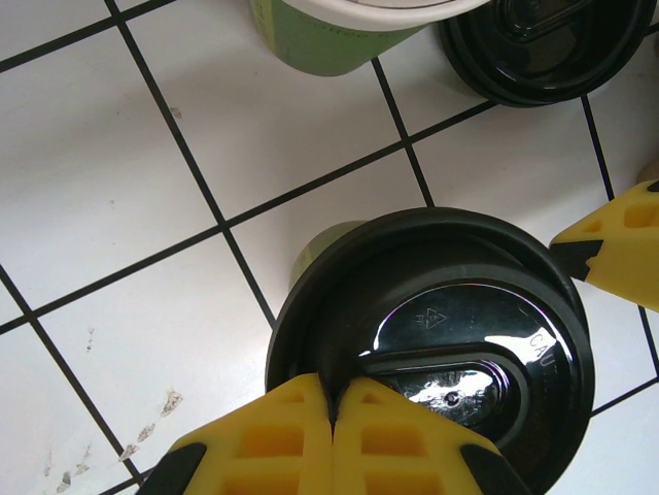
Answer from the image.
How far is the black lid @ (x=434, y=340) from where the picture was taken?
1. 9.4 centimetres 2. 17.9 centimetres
1

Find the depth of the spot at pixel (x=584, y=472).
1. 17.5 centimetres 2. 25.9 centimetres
2

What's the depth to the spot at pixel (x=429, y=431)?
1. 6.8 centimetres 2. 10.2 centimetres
1

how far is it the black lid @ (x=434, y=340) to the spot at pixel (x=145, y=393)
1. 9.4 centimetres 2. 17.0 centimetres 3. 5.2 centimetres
2

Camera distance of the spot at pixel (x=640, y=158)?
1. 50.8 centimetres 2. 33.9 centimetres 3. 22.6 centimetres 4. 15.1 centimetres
3

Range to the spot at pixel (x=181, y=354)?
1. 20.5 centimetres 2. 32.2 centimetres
1

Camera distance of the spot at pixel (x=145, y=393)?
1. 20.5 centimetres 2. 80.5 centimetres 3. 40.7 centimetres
1

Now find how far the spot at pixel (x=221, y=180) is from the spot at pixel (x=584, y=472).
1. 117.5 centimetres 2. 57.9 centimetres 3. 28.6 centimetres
3

